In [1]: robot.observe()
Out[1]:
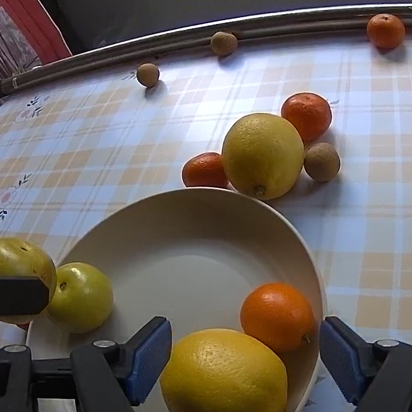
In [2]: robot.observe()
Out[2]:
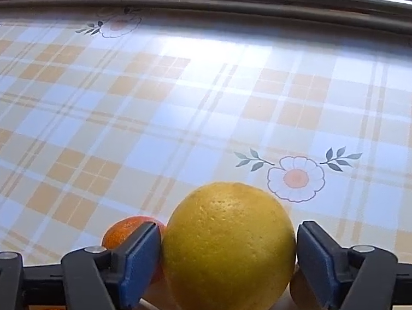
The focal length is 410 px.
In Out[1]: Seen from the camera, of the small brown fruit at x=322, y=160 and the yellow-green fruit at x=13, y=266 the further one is the small brown fruit.
